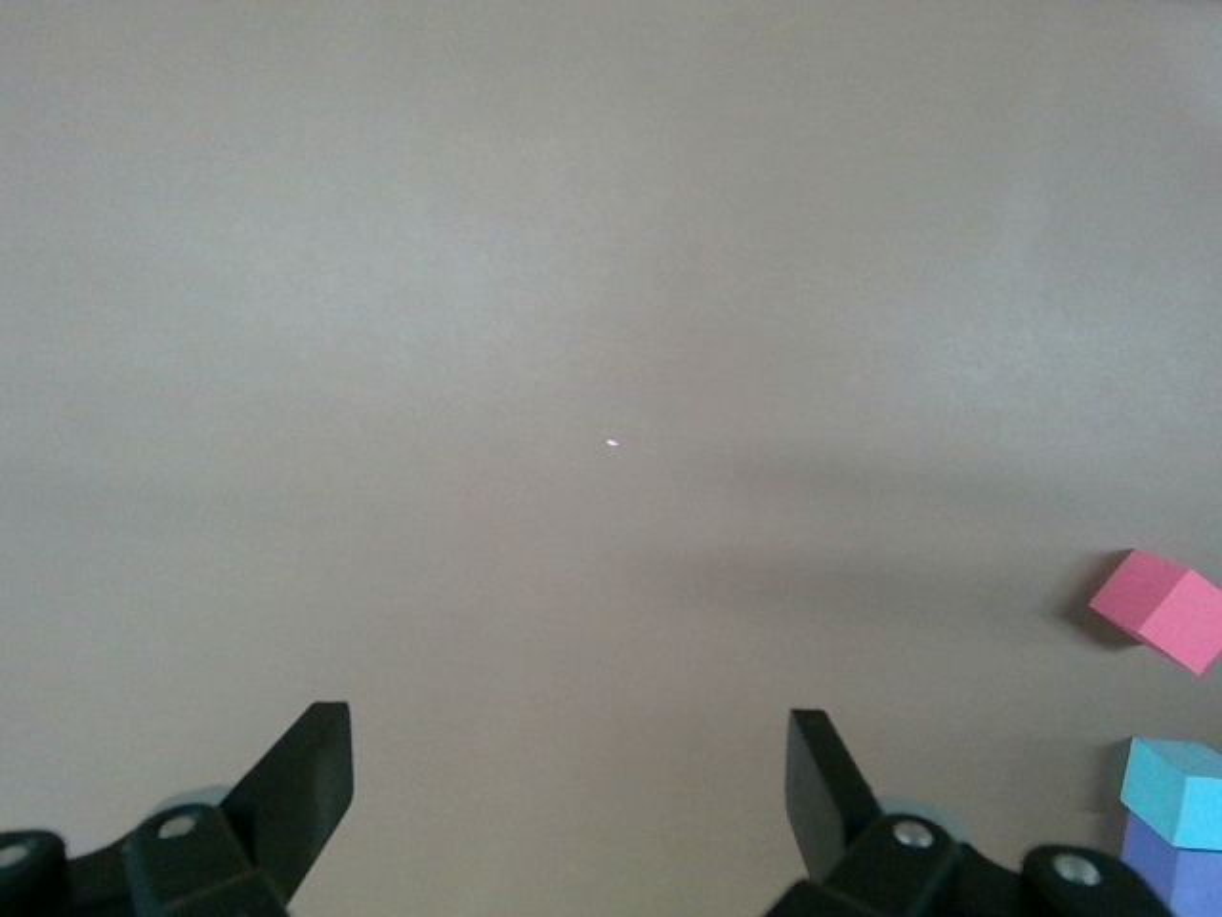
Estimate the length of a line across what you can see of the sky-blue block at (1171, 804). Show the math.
Actual size ≈ 8.2 cm
Opposite edges: (1171, 740), (1171, 843)
Size in pixels = 843 - 740 = 103 px
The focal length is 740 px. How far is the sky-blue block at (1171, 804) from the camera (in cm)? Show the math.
Distance = focal length * actual size / size in pixels = 740 * 8.2 / 103 = 58.9 cm
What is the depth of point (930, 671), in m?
0.613
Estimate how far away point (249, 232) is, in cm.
57.4
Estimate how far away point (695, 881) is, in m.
0.637
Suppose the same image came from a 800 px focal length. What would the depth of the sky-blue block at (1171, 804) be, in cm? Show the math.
Distance = focal length * actual size / size in pixels = 800 * 8.2 / 103 = 63.7 cm
